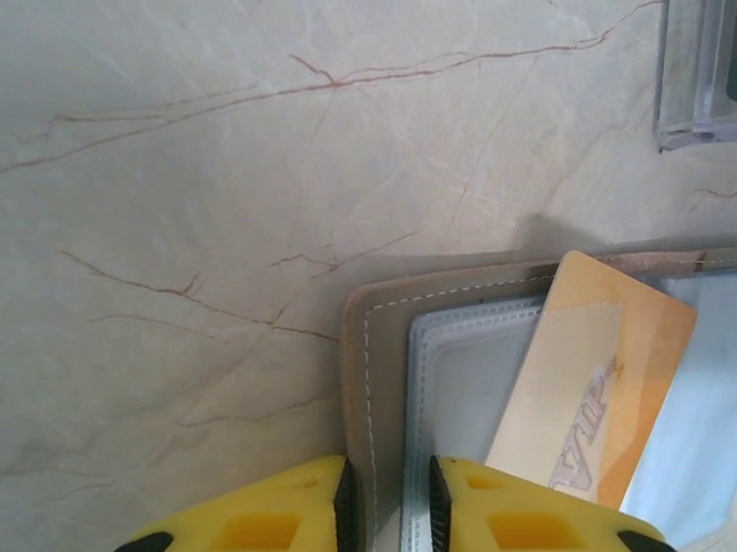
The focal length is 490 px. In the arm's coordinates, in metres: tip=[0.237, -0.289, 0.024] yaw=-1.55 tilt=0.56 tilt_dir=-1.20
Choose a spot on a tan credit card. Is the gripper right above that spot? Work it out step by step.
Tan credit card: pixel (612, 337)
Going straight down, the gripper lands at: (393, 482)
Offset right in the picture: about 0.056 m
Offset up in the picture: about 0.020 m
Picture right, in the arm's axes = (cos(yaw), sin(yaw)) = (cos(-1.55), sin(-1.55)) = (0.021, -1.000)
Picture up, in the arm's axes = (-sin(yaw), cos(yaw)) = (1.000, 0.021)
Move = offset right * picture right + offset up * picture up = 0.056 * (0.021, -1.000) + 0.020 * (1.000, 0.021) = (0.021, -0.056) m
New position = tip + move = (0.237, -0.289) + (0.021, -0.056) = (0.258, -0.345) m
Distance to move = sqrt(0.021^2 + (-0.056)^2) = 0.060 m
Lined up (within 0.02 m)? 0.060 >= 0.02, so no
